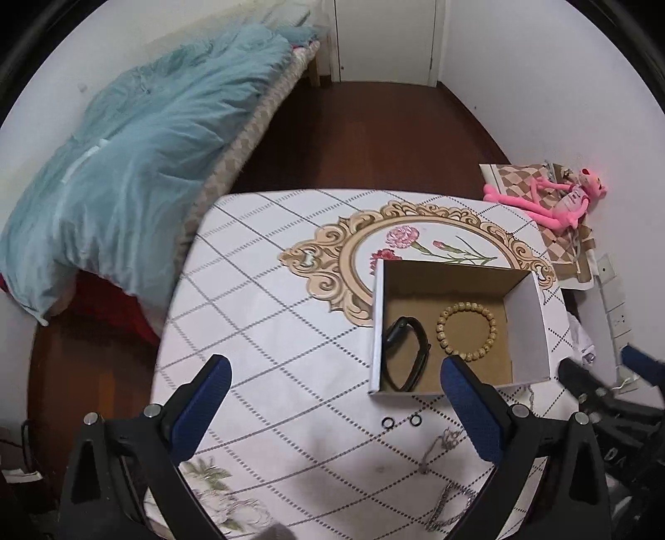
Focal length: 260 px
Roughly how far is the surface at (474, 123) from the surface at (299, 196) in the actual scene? Roughly 159.1 centimetres.
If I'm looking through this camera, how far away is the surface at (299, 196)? Roughly 37.9 centimetres.
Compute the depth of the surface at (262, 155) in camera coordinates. Roughly 118.2 centimetres.
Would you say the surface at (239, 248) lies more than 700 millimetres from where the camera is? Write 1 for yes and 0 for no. 0
